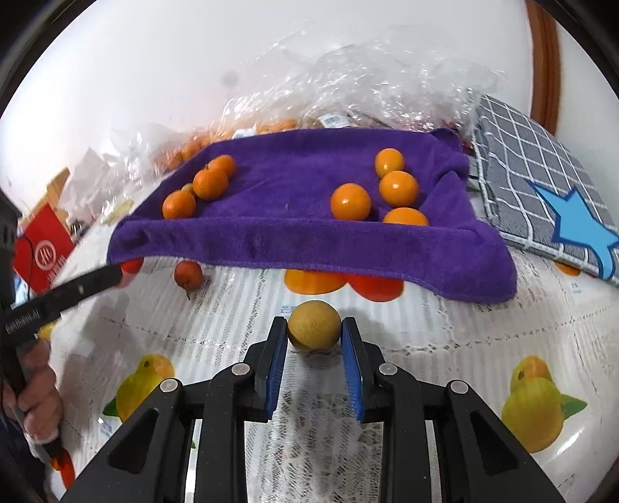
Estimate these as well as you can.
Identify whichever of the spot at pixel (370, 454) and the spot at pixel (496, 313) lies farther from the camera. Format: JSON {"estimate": "spot at pixel (496, 313)"}
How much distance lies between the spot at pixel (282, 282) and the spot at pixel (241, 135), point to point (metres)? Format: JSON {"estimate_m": 0.323}
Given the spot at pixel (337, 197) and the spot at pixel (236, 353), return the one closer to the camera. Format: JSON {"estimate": "spot at pixel (236, 353)"}
